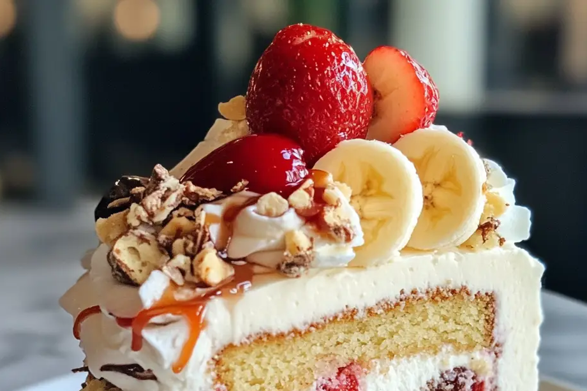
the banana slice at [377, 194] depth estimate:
30.9 centimeters
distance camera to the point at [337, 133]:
32.0 centimeters
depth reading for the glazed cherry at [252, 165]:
30.3 centimeters
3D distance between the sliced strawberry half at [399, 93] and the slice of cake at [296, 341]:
7.4 centimeters
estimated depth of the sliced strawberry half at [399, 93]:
33.2 centimeters
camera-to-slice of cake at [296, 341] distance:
30.9 centimeters
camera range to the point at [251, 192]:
30.1 centimeters
